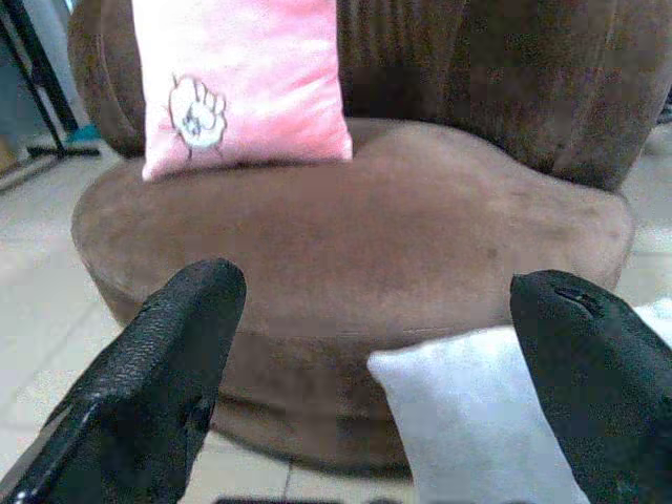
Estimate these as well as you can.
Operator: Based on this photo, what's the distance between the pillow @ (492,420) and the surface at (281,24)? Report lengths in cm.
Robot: I get 47.3 cm.
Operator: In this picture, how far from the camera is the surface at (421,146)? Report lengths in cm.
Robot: Approximately 62.5 cm.
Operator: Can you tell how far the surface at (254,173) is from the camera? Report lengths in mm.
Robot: The surface at (254,173) sits about 542 mm away.
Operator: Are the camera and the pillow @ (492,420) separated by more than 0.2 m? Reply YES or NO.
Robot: YES
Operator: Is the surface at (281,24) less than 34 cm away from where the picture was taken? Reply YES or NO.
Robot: NO
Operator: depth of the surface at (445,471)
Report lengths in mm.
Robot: It's 358 mm away.
